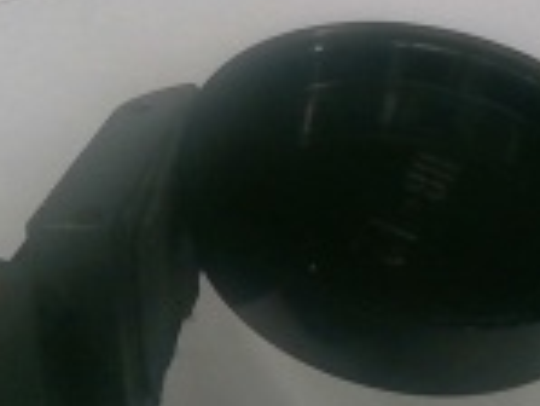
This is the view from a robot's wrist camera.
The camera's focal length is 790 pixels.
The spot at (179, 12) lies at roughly 18.9 cm from the camera.
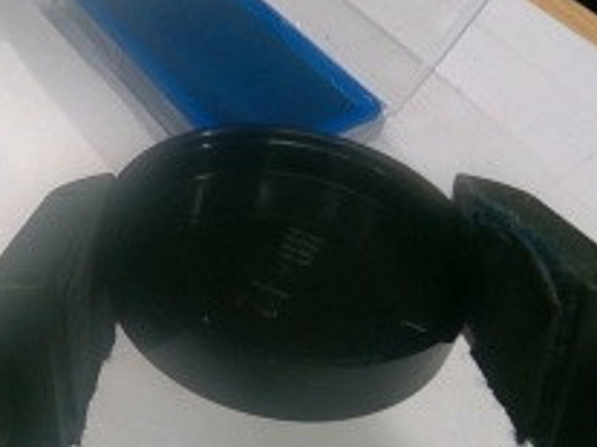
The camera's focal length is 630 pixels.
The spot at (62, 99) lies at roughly 23.8 cm from the camera.
